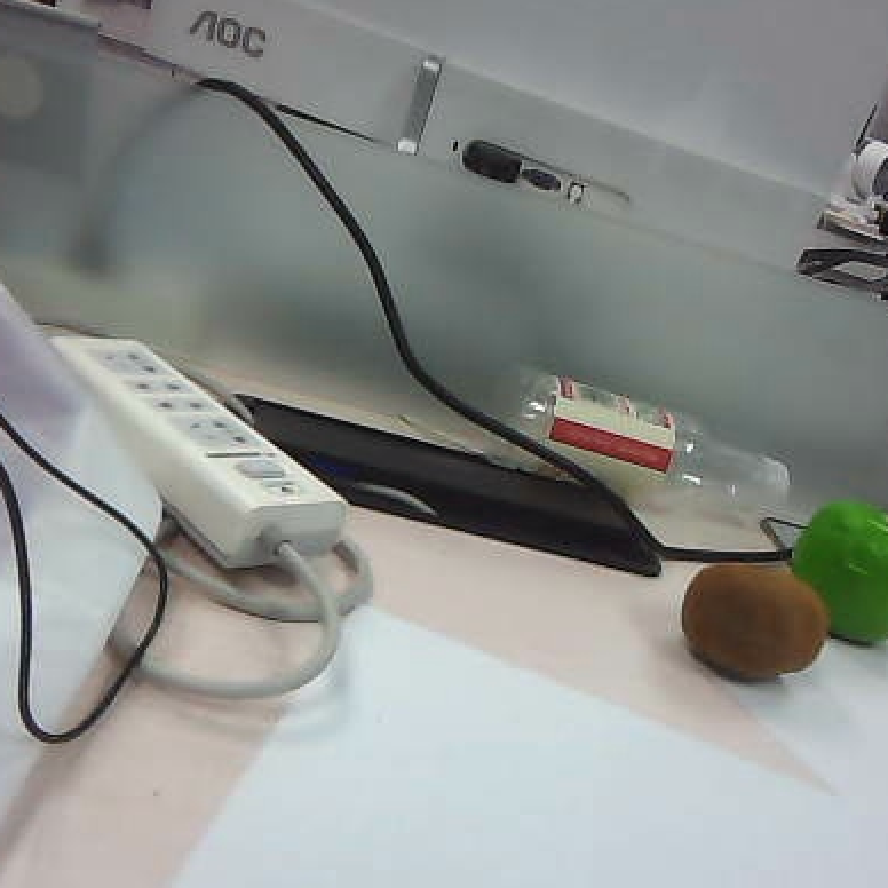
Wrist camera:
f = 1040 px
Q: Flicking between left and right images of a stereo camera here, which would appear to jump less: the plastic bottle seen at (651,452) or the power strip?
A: the plastic bottle
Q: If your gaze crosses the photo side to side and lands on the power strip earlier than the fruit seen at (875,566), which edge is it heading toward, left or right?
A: right
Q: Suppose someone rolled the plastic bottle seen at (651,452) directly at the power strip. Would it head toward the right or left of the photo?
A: left
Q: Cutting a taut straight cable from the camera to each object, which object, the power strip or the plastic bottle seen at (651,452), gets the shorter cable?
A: the power strip
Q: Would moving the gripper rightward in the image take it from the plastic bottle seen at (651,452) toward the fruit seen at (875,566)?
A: yes
